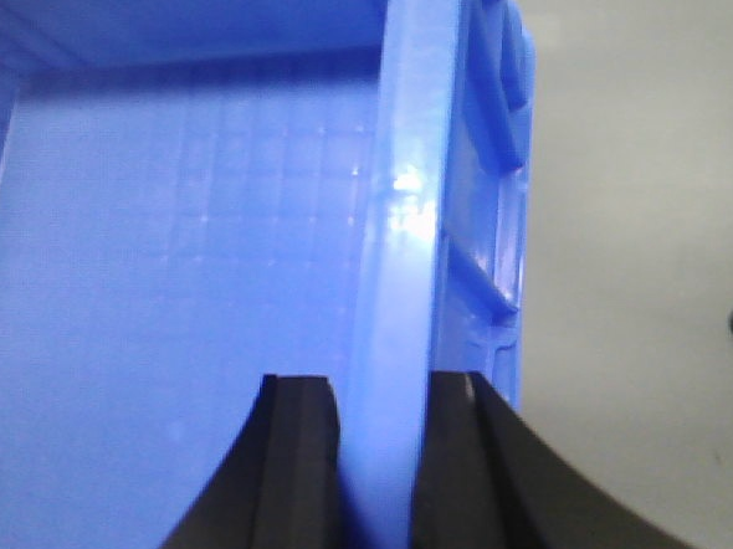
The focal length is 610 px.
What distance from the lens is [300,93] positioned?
315mm

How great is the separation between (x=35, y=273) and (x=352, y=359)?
30.2cm

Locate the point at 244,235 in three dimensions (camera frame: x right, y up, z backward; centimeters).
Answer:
(-6.4, 2.0, -31.4)

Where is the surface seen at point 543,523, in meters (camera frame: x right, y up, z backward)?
(0.020, -0.028, -0.070)

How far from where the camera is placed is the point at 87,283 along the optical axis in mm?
332

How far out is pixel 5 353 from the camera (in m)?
0.357

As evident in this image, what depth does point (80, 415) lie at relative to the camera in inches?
12.48

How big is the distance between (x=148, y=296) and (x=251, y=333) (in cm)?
6.3

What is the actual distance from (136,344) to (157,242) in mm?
55

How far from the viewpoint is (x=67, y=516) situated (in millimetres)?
327

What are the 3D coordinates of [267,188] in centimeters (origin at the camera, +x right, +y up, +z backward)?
(-5.2, 4.5, -31.3)

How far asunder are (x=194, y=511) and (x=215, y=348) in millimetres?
229

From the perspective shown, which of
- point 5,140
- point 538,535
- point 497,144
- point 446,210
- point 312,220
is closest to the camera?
point 538,535

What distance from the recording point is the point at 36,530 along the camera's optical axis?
33.4 cm

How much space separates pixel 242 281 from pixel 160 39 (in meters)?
0.141

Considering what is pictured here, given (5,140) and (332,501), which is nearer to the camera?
(332,501)

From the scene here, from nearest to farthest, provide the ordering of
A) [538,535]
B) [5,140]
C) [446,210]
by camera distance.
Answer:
[538,535]
[446,210]
[5,140]

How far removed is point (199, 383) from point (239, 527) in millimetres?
237

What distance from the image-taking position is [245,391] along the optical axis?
0.294m

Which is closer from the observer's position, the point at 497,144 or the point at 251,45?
the point at 497,144

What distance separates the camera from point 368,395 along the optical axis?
107 mm

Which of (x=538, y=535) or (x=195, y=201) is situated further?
(x=195, y=201)

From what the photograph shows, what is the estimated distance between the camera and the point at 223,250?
315 millimetres
